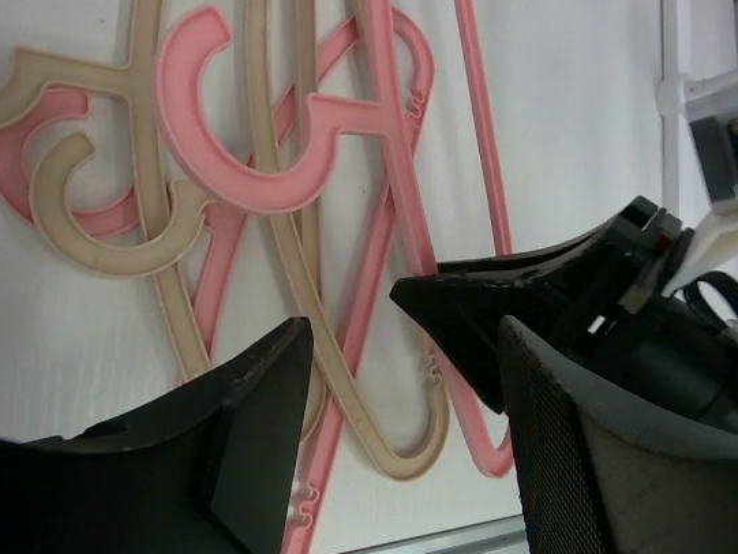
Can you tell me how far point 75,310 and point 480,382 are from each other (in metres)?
0.204

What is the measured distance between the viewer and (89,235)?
0.276 metres

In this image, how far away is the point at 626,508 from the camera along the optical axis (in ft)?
0.202

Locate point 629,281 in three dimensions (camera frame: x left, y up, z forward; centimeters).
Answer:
(-9.2, -0.2, 18.4)

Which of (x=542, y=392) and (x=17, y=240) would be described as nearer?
(x=542, y=392)

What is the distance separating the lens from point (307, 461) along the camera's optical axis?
1.095 ft

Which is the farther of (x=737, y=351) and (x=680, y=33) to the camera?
(x=680, y=33)

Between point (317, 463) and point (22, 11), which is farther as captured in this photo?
point (317, 463)

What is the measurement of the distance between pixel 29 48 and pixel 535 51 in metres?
0.413

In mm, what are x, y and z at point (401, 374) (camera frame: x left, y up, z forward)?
(-24, -69, 381)

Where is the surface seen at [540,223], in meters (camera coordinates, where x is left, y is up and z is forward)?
(-0.158, 0.050, 0.480)

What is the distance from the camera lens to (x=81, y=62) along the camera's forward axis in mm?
276

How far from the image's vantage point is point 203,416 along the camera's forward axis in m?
0.082

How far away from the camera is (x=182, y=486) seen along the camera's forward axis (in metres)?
0.068

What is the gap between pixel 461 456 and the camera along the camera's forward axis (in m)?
0.407

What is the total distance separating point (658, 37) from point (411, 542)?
25.30 inches

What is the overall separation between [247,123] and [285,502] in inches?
10.30

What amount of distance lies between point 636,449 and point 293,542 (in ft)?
1.003

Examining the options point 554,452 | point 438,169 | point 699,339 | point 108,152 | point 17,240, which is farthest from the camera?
point 438,169

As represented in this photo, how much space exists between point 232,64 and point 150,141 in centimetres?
7.7

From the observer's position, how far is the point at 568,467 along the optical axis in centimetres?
8.4

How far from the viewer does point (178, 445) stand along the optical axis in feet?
0.222

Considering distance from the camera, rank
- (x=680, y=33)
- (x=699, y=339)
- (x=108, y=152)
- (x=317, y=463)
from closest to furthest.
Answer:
(x=699, y=339) < (x=108, y=152) < (x=317, y=463) < (x=680, y=33)
